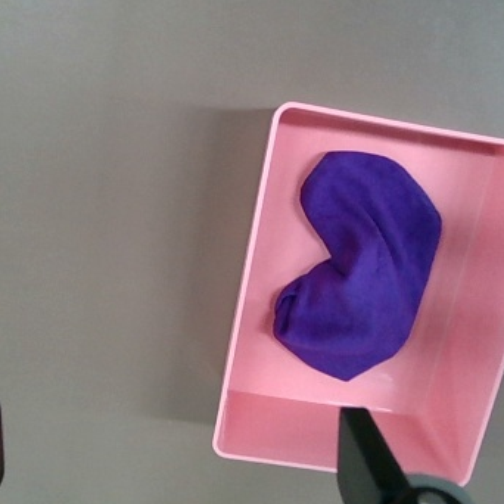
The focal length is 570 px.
Q: Left or right of the claw is the purple cloth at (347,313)? Answer in JSON.
A: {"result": "right"}
Q: How much approach distance remains between the fingertips and the purple cloth? Answer in cm. Answer in JSON.
A: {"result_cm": 37.6}
